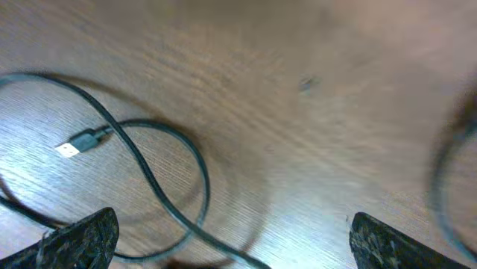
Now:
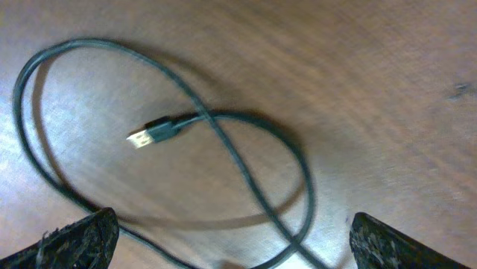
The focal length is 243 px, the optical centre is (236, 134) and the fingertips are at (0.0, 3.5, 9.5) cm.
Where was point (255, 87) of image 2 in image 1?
[155, 98]
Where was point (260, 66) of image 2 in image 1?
[156, 81]
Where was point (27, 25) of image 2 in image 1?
out of view
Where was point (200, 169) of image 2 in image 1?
[123, 170]
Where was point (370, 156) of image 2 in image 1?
[253, 143]
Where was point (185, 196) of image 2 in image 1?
[114, 195]
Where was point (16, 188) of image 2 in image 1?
out of view
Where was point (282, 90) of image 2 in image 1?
[176, 98]
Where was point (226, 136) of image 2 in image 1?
[131, 141]
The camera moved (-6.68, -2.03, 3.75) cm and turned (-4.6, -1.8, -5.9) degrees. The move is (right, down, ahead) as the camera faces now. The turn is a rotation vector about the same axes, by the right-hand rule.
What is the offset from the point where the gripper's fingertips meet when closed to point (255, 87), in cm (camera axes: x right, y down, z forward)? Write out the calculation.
Same point in image 1: (155, 98)
Lens distortion: small
Corrected for the turn = (155, 98) rotated by (4.6, 1.8, 5.9) degrees = (167, 70)
Shift in x = 167 − 255 = -88 px
Pixels from centre = 167 − 236 = -69 px
Depth = (focal length × move right − pixels from centre × move ahead) / shift = (243 × (-6.68) − (-69) × 3.75) / (-88) = (-1623.24 − (-258.75)) / (-88) = -1364.49 / (-88) = 15.5 cm
Right of the camera = (x − centre x) × depth / focal length = (255 − 236) × 15.5 / 243 = 1.2 cm
Down from the camera = (y − centre y) × depth / focal length = (87 − 134) × 15.5 / 243 = -3.0 cm
Offset = (right, down, depth) − fingertips = (1.2, -3.0, 15.5) − (0.0, 3.5, 9.5) = (1.2, -6.5, 6.0) cm
Would closing now pinch that exact spot? no
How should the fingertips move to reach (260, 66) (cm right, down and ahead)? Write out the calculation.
Same point in image 1: (156, 81)
Lens distortion: small
Corrected for the turn = (156, 81) rotated by (4.6, 1.8, 5.9) degrees = (170, 53)
Shift in x = 170 − 260 = -90 px
Pixels from centre = 170 − 236 = -66 px
Depth = (focal length × move right − pixels from centre × move ahead) / shift = (243 × (-6.68) − (-66) × 3.75) / (-90) = (-1623.24 − (-247.5)) / (-90) = -1375.74 / (-90) = 15.3 cm
Right of the camera = (x − centre x) × depth / focal length = (260 − 236) × 15.3 / 243 = 1.5 cm
Down from the camera = (y − centre y) × depth / focal length = (66 − 134) × 15.3 / 243 = -4.3 cm
Offset = (right, down, depth) − fingertips = (1.5, -4.3, 15.3) − (0.0, 3.5, 9.5) = (1.5, -7.8, 5.8) cm
Would closing now pinch that exact spot? no
